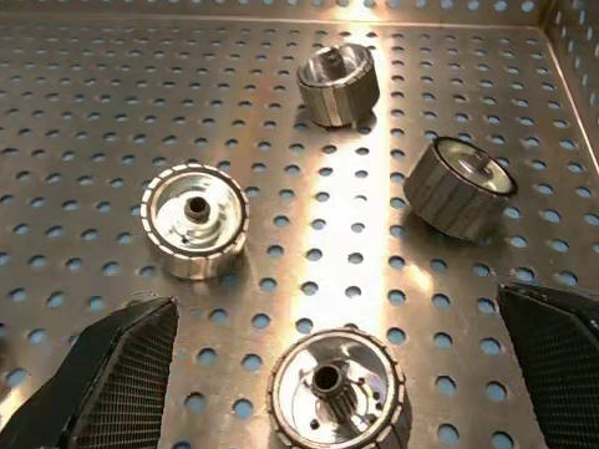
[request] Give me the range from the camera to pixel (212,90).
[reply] Roughly 271 mm
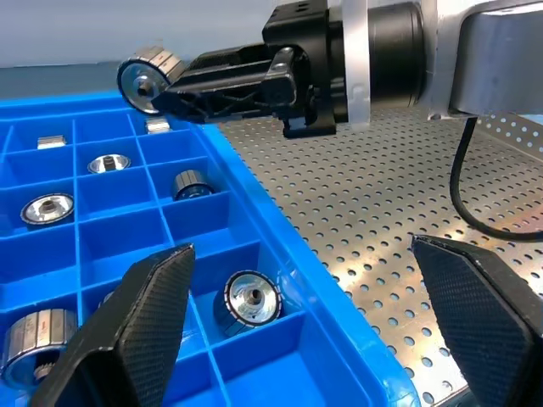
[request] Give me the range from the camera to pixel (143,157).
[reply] Roughly 300 mm
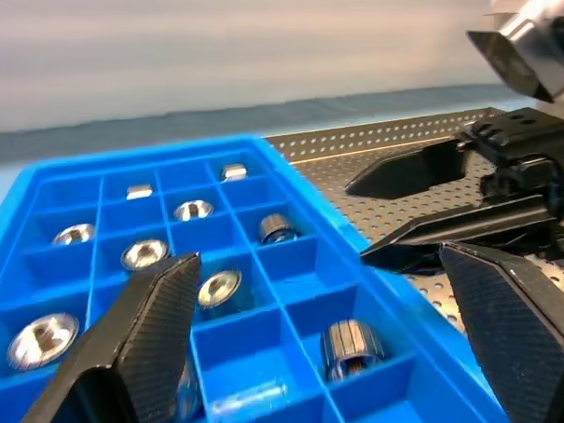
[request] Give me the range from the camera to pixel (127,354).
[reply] Roughly 62 mm
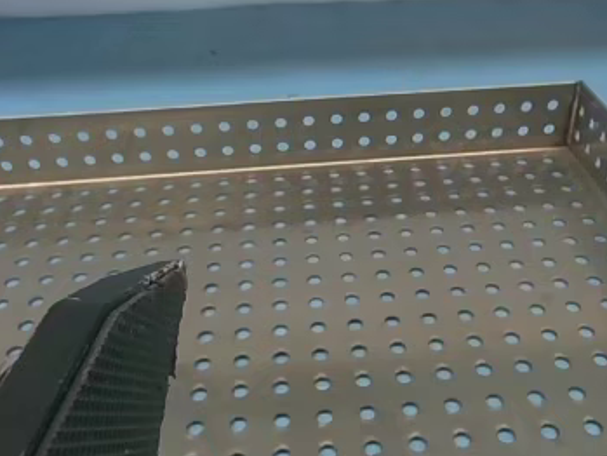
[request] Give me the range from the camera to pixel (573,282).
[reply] Roughly 316 mm
